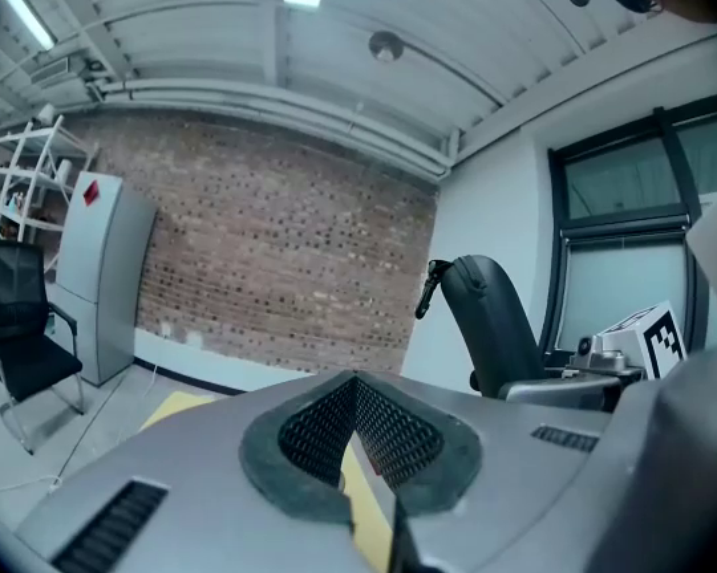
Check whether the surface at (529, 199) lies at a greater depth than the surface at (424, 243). no
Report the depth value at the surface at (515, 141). ~3.6 feet
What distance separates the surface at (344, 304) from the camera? ~5.9 feet
